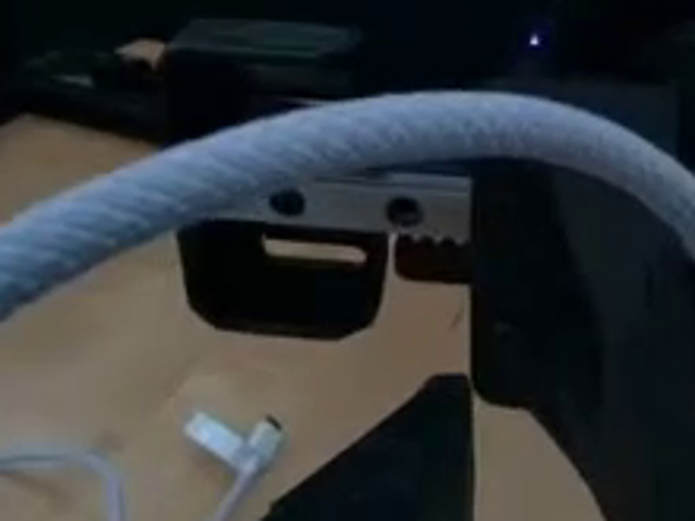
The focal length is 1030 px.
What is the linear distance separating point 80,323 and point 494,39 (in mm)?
749

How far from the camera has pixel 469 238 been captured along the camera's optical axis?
0.167m

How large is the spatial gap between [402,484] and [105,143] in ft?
1.879

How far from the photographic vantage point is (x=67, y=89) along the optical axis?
0.652m

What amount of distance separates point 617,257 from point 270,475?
10.51 inches

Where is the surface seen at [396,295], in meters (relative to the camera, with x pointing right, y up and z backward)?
(0.025, -0.017, -0.503)

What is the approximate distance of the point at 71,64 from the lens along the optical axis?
678 millimetres

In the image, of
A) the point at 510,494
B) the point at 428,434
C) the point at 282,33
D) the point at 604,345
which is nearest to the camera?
the point at 428,434

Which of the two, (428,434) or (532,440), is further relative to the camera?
(532,440)

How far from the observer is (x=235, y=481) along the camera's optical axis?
14.68 inches

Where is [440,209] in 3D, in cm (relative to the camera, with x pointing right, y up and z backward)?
(1.6, 0.8, -16.8)

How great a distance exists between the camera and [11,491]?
0.360 meters

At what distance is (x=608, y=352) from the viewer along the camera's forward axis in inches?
4.79

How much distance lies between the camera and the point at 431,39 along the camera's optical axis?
1131mm

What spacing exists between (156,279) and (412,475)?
1.389ft

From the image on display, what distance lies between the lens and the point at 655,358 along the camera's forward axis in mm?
117

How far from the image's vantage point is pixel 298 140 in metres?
0.062

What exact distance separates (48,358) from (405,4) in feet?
2.597

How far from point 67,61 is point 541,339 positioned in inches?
23.18

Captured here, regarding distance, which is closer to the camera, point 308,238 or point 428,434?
point 428,434

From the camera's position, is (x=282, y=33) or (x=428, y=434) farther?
(x=282, y=33)

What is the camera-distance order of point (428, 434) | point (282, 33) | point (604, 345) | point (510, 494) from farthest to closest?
point (510, 494) > point (282, 33) > point (604, 345) > point (428, 434)

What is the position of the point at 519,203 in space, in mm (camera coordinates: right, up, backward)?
(25, 8, -146)
